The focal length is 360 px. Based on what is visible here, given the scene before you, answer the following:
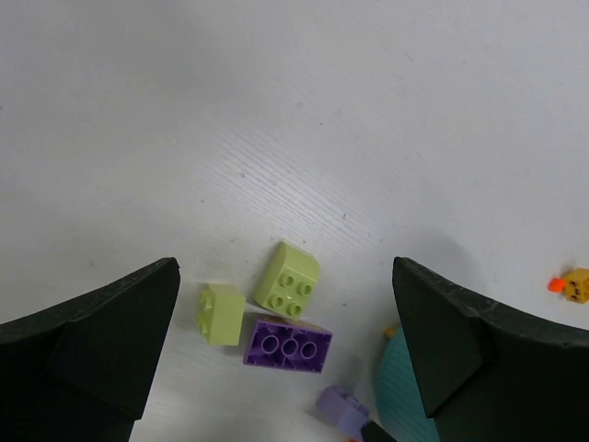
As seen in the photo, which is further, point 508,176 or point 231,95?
point 508,176

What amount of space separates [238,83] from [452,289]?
0.657 ft

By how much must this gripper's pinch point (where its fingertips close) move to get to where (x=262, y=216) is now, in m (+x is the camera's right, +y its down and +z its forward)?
(-0.019, -0.023, 0.111)

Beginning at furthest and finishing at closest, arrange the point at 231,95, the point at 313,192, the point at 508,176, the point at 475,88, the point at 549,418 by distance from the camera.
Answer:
the point at 508,176 > the point at 475,88 > the point at 313,192 > the point at 231,95 > the point at 549,418

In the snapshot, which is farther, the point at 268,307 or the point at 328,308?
the point at 328,308

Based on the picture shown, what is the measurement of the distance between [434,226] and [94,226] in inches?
10.92

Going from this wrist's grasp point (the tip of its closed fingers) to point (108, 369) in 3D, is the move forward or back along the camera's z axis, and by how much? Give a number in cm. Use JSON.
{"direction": "back", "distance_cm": 5.3}

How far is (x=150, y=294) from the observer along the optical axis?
124 mm

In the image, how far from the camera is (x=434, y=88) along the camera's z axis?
32.0cm

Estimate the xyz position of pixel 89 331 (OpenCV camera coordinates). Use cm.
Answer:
(-5.1, 2.6, 8.8)

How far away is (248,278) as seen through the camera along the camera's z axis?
0.260 metres

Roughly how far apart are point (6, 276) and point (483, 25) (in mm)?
428

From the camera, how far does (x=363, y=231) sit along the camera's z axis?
300 mm

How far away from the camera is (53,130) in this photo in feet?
0.659

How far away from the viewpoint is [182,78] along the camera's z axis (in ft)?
0.747

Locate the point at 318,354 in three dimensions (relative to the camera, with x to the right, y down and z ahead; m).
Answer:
(0.016, 0.096, 0.269)

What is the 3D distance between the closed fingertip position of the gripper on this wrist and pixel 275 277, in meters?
0.104

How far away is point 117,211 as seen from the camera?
21.9cm

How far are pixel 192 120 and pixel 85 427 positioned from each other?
18.8 centimetres

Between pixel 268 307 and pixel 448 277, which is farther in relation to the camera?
pixel 448 277

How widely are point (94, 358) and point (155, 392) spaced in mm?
174

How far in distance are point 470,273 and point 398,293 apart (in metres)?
0.260

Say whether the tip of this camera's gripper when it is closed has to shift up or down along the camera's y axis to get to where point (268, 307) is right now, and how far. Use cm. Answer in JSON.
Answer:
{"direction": "down", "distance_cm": 4.0}

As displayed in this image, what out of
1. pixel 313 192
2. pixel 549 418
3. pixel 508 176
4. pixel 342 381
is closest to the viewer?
pixel 549 418

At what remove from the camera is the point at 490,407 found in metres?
0.076

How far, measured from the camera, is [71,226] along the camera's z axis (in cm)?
20.9

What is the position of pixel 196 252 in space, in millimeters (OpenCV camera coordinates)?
(-68, 18, 242)
